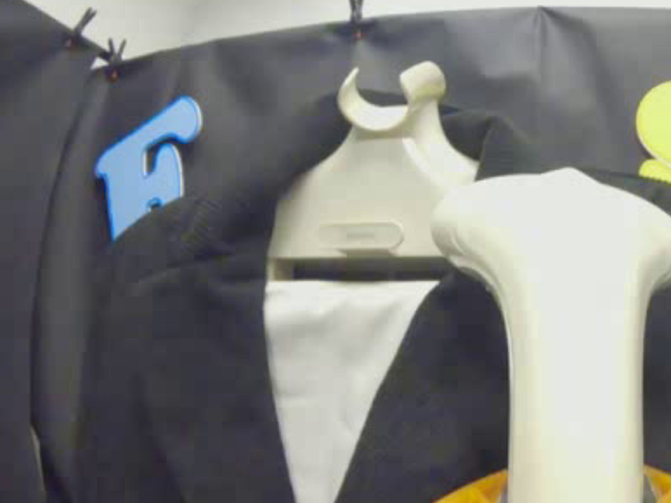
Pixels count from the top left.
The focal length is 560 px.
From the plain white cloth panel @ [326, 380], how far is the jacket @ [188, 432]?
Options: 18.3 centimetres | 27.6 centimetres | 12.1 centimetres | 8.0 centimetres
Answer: 8.0 centimetres
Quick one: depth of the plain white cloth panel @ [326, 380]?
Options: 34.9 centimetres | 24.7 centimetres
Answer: 24.7 centimetres
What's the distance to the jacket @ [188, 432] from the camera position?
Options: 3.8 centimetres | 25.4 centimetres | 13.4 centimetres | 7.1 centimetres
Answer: 25.4 centimetres
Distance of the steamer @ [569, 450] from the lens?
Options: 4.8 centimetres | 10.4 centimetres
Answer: 10.4 centimetres
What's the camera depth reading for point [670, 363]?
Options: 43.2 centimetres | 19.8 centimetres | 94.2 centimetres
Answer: 19.8 centimetres
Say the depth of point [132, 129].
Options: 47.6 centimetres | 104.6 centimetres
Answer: 104.6 centimetres
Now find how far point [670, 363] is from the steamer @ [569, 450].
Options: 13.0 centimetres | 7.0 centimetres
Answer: 13.0 centimetres
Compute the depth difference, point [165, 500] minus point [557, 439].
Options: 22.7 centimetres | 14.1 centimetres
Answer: 14.1 centimetres
